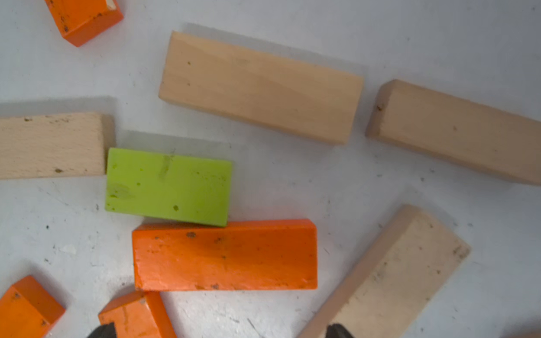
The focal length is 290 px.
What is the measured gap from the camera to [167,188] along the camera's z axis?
0.133 meters

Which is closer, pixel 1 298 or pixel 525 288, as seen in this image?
pixel 1 298

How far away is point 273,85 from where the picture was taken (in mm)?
137

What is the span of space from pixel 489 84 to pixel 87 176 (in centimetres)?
19.9

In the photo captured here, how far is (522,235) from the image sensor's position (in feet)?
0.545

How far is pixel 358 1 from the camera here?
15.2cm

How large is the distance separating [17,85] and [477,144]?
0.746 ft

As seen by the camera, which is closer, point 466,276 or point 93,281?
point 93,281

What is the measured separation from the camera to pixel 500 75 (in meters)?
0.161

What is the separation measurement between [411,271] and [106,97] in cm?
16.9

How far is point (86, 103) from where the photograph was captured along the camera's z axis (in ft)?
0.461

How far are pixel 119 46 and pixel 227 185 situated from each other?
0.289 ft

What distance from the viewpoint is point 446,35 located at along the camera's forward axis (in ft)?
0.516

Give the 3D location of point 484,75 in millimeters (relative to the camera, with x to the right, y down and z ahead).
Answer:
(99, -41, 160)

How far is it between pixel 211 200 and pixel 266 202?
0.031m

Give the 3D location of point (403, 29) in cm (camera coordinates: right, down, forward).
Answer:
(6.2, -6.3, 15.5)

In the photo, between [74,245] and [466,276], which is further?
[466,276]

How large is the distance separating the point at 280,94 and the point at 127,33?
3.32 inches

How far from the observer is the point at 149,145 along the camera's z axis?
145mm

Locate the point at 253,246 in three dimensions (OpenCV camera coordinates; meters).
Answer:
(-0.009, 0.035, 0.139)

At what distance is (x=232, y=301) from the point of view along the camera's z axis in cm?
15.3
